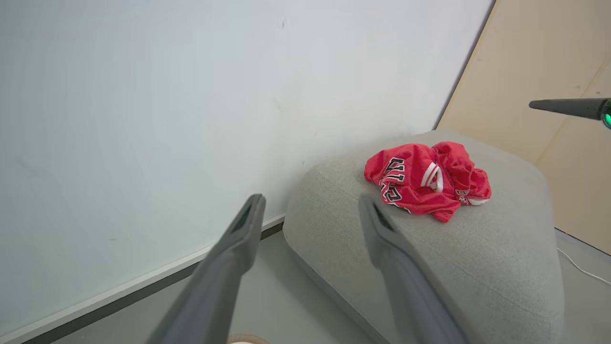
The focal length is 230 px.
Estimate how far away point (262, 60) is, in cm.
46.7
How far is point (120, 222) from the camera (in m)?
0.421
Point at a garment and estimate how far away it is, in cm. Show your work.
Position in the image: (429, 179)
Endpoints: (378, 186), (487, 179)
Span in the image = √((487 - 378)² + (186 - 179)²) = 109 px
Real span ≈ 22.1 cm
Depth = focal length · real span / span in the image = 230 · 22.1 / 109 = 46.6 cm
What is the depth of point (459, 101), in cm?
128.2
